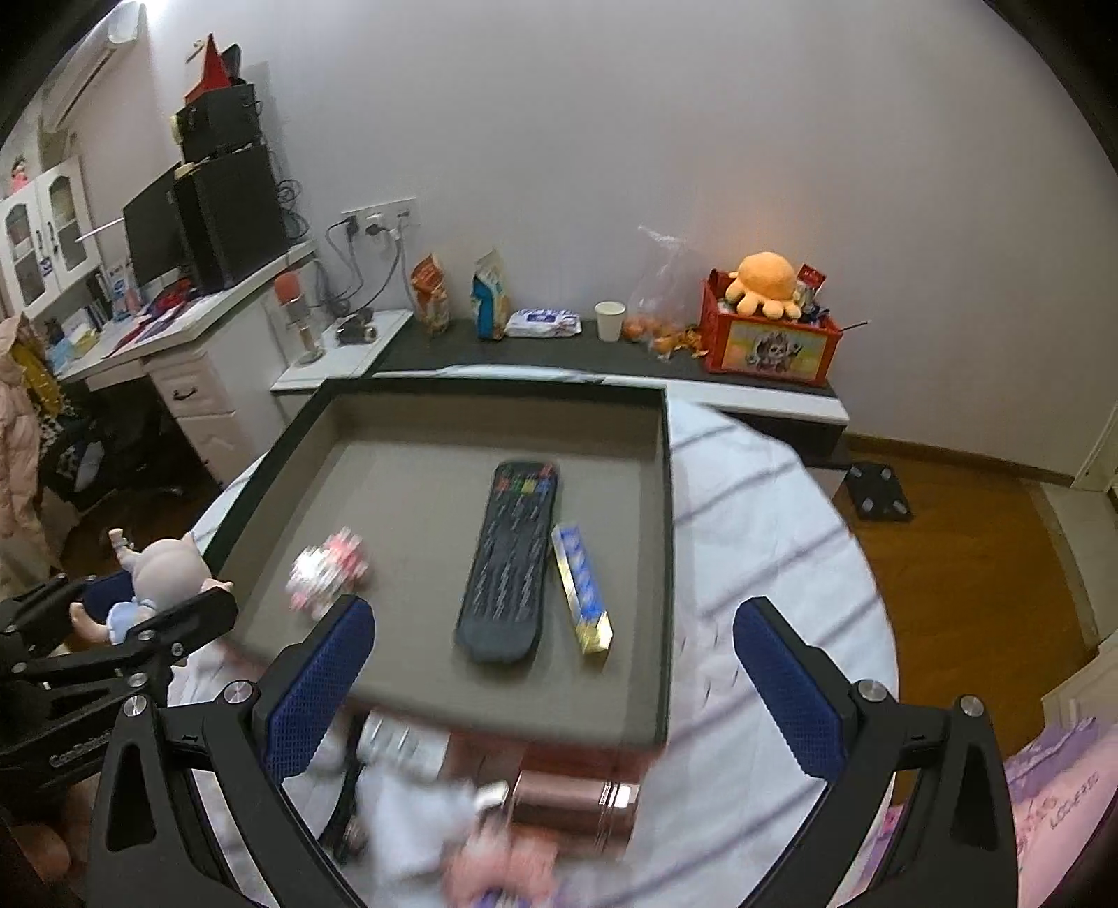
Q: Which one is deeper in the image, the box seen at (754, 345) or the tray? Tell me briefly.
A: The box, I'd say.
